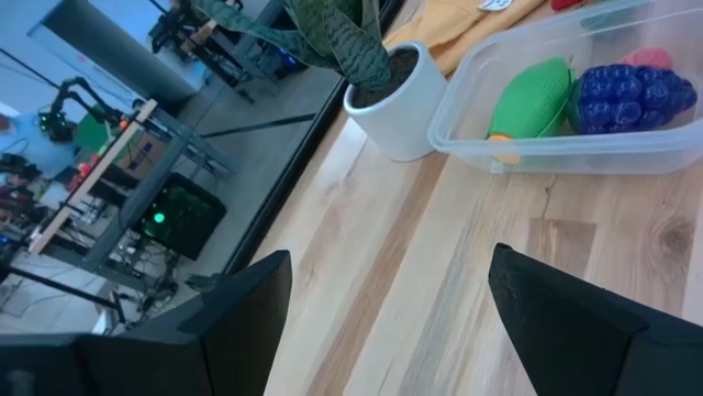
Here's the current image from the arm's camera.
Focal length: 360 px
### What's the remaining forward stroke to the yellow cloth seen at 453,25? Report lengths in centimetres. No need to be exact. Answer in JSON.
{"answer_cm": 38}

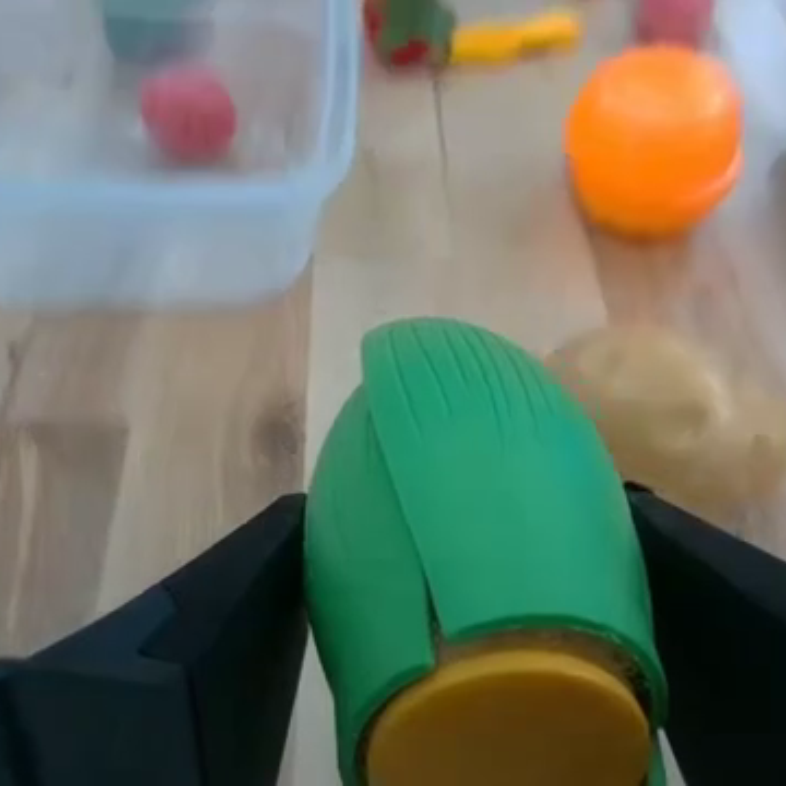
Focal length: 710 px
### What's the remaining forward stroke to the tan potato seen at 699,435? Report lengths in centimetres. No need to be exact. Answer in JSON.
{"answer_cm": 4}

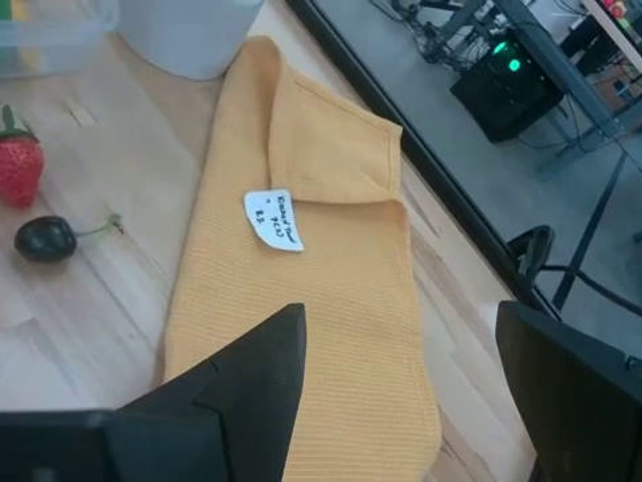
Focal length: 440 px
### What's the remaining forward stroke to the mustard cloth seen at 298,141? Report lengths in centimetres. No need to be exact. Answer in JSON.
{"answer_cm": 26}

